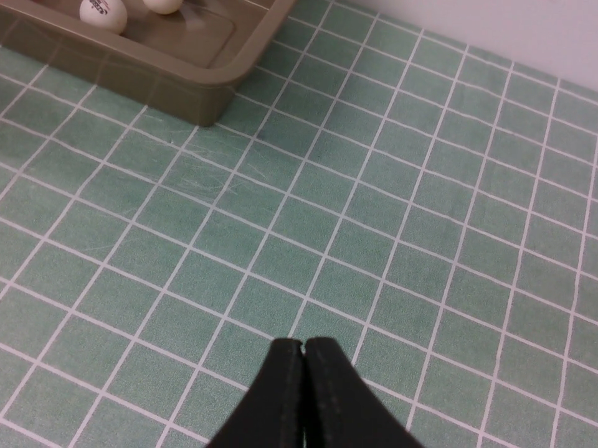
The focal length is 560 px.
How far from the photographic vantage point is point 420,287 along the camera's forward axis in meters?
0.436

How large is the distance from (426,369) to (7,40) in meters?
0.431

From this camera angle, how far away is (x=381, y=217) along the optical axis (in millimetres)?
464

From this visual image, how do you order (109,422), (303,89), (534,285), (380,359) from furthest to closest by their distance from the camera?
1. (303,89)
2. (534,285)
3. (380,359)
4. (109,422)

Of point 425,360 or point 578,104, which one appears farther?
point 578,104

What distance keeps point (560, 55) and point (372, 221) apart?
27.6cm

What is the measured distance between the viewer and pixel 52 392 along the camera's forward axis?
35.5cm

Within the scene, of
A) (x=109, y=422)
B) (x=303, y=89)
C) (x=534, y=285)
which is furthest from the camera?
(x=303, y=89)

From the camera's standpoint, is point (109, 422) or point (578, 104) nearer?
point (109, 422)

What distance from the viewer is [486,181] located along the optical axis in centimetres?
50.1

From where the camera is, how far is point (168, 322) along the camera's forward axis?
1.282 feet

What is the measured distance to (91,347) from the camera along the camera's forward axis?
0.373m

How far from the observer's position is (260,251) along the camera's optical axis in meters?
0.431

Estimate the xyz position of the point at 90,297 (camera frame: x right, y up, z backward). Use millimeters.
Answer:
(-146, -51, -391)

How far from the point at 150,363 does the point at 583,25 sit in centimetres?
48.2

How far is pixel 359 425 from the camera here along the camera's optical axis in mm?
81

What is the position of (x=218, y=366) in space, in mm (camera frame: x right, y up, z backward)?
(-55, -97, -381)

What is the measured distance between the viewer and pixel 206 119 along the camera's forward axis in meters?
0.469

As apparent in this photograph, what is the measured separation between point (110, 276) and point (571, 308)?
35.2 centimetres

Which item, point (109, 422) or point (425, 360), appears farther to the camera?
point (425, 360)

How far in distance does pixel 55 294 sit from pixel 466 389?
0.295 m

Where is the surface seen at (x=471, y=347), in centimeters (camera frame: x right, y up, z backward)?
(12.6, -9.1, -41.7)

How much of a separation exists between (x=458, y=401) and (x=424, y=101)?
0.918 ft
